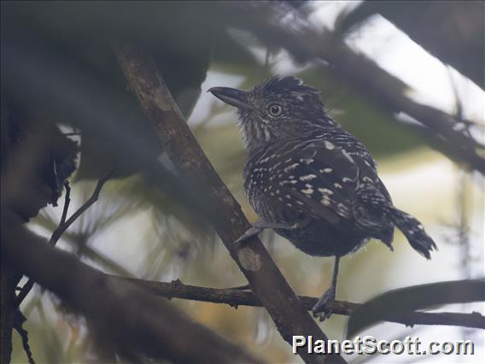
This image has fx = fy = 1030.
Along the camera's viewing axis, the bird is 552 mm out.
